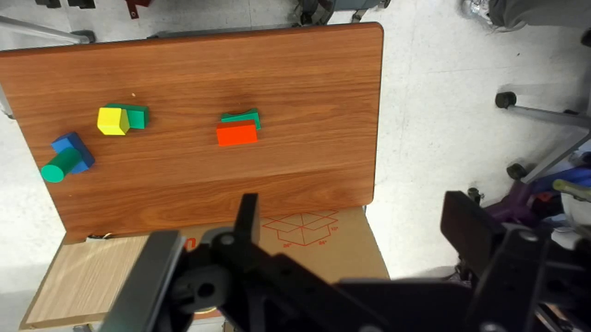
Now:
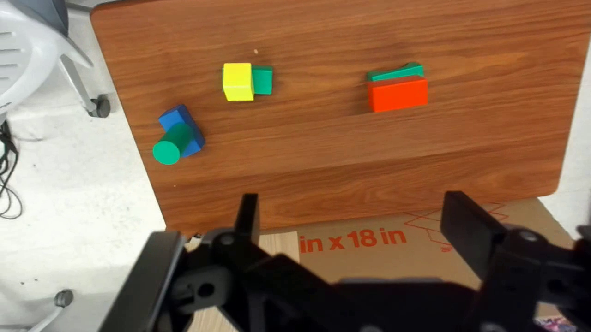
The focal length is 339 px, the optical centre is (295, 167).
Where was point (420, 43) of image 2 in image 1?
[259, 95]
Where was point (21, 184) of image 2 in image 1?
out of view
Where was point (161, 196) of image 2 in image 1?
[59, 204]
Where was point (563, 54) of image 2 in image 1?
[360, 107]
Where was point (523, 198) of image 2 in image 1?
[349, 207]
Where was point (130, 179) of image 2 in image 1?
hidden
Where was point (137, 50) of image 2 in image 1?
[33, 89]
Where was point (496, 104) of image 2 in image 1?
[320, 140]
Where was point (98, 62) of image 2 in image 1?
hidden
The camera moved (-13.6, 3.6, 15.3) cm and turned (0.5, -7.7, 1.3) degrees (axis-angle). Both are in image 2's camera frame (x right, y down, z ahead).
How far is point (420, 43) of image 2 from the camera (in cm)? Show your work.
Match in image 1: (259, 95)
Lens distortion: small
Without the rotation = (259, 95) rotated by (-0.5, 7.7, -1.3) degrees = (303, 99)
Parallax in x = 303 - 420 = -117 px
Pixels from centre = 303 - 295 = 8 px
Depth = (focal length × move right - pixels from centre × move ahead) / parallax = (339 × (-13.6) - 8 × 15.3) / (-117) = (-4610.4 - 122.4) / (-117) = -4732.8 / (-117) = 40.5 cm
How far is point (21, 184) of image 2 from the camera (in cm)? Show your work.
Match in image 1: out of view, so can't triangulate
Depth by eye ≈ 136.5 cm
